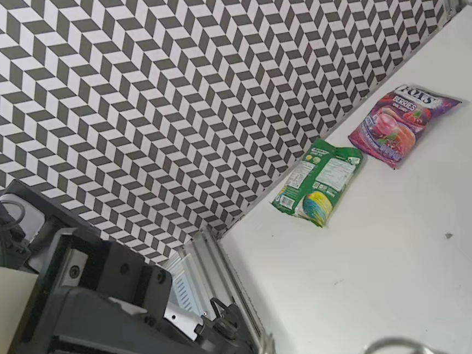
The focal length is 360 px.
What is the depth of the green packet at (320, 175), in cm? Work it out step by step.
Actual span ≈ 15.1 cm
Opposite edges: (297, 215), (337, 147)
Apparent span = √((337 - 297)² + (215 - 147)²) = 79 px
Depth = focal length · actual span / apparent span = 360 · 15.1 / 79 = 68.8 cm
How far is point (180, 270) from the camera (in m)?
0.772
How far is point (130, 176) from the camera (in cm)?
67.0
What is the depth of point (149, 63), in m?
0.579
